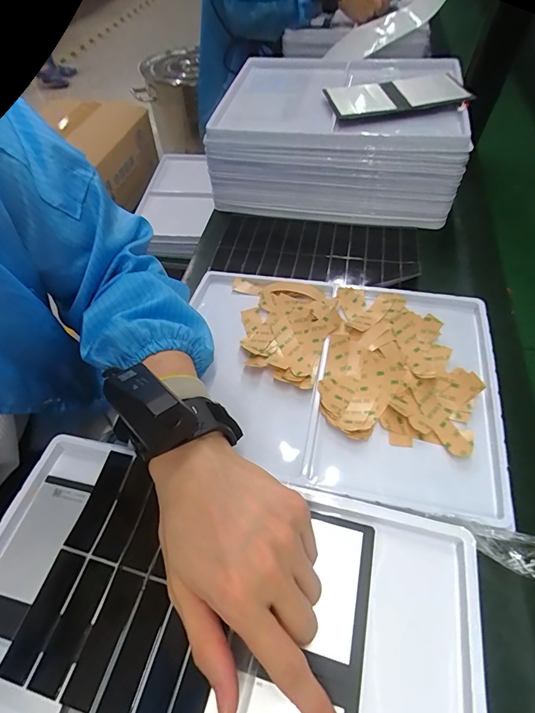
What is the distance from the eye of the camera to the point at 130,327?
303 mm

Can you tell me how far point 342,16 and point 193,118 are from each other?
0.859 meters

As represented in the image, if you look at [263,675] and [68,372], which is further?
[68,372]

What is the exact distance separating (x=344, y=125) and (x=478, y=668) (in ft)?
1.812

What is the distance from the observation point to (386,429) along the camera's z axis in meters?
0.336

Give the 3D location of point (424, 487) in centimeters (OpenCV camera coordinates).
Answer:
(12.7, 10.6, 30.7)

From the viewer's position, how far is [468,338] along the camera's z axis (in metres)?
0.419

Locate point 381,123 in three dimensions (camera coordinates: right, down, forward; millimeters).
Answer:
(142, -289, 471)

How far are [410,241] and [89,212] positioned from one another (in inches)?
15.69

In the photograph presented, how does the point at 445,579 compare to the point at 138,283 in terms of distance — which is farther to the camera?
the point at 138,283

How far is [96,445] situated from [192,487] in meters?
0.112

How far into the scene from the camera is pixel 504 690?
24.3 cm

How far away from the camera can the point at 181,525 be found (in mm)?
222

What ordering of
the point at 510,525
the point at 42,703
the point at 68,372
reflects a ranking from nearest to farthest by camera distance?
the point at 42,703 → the point at 510,525 → the point at 68,372

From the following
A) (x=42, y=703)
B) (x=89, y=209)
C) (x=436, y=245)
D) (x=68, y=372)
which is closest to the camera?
(x=42, y=703)

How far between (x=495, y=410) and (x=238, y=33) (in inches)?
45.44

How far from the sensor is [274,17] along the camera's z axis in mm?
990

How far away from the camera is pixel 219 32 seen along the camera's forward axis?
105.7 centimetres

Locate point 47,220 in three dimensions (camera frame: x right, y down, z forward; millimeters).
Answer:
(-168, -104, 290)

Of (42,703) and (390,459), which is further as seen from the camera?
(390,459)

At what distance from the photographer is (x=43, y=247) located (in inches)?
11.50

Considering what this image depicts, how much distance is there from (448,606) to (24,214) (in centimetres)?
39.6

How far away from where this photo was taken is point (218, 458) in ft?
0.826
